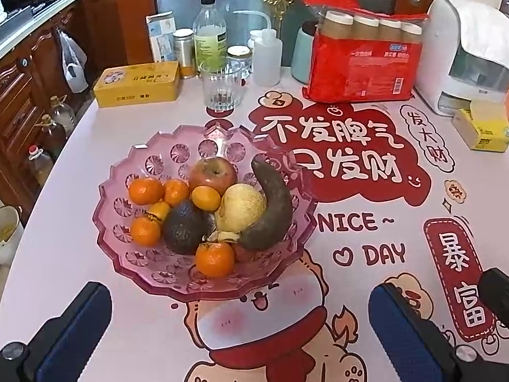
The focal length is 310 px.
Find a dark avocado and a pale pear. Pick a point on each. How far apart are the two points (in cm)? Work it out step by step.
Dark avocado: at (188, 227), depth ≈ 36.4 cm
Pale pear: at (241, 207), depth ≈ 36.3 cm
Gap in the image plane ≈ 6.7 cm
Depth gap = 36.4 - 36.3 = 0.1 cm
Straight-line distance = √(gap in the image plane² + depth gap²) = √(6.7² + 0.1²) = 6.7 cm
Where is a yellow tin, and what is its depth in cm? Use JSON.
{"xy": [137, 85], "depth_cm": 59.6}
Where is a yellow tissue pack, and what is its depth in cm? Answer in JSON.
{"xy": [483, 131], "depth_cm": 52.1}
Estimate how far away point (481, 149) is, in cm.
54.4
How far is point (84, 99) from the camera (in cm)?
176.8
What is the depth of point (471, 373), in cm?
5.5
